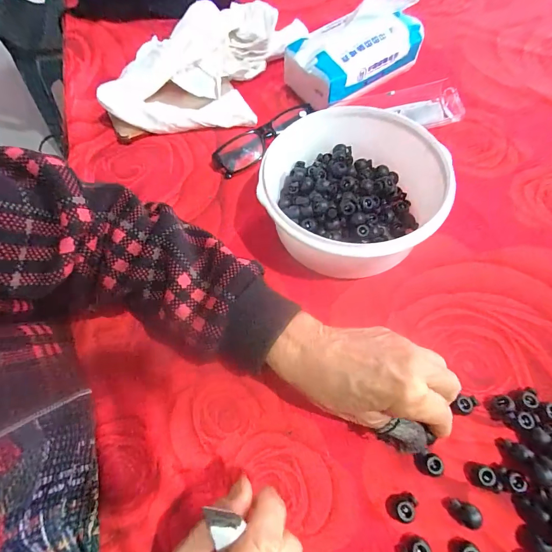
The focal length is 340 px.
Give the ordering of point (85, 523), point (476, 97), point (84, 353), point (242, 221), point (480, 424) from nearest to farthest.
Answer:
point (85, 523), point (480, 424), point (84, 353), point (242, 221), point (476, 97)

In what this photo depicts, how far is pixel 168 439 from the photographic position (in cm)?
27.2

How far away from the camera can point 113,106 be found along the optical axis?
1.352 ft

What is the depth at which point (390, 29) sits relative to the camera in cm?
42.3

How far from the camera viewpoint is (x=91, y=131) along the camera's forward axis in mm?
449

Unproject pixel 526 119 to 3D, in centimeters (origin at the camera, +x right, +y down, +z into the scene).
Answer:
(31.0, -19.3, 42.3)

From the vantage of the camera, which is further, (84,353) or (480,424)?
(84,353)

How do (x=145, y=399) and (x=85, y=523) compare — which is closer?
(x=85, y=523)

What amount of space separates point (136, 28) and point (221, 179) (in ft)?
1.21

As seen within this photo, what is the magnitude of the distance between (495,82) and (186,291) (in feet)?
1.62

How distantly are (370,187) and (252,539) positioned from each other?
0.30 metres

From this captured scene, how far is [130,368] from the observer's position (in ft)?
0.99

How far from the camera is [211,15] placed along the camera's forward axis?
0.46 meters

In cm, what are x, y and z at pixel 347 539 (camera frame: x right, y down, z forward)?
(5.0, 18.6, 24.3)

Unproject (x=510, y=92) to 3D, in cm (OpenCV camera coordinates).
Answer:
(30.6, -24.0, 44.7)

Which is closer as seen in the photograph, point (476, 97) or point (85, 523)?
point (85, 523)

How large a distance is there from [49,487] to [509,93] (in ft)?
2.04

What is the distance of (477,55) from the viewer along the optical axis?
1.566 ft

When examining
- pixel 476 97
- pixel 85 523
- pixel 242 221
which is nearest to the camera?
pixel 85 523

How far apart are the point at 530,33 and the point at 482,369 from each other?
517mm

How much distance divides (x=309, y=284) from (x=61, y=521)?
25.6 centimetres

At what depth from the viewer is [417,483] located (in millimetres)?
254

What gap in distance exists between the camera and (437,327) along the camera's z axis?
308mm
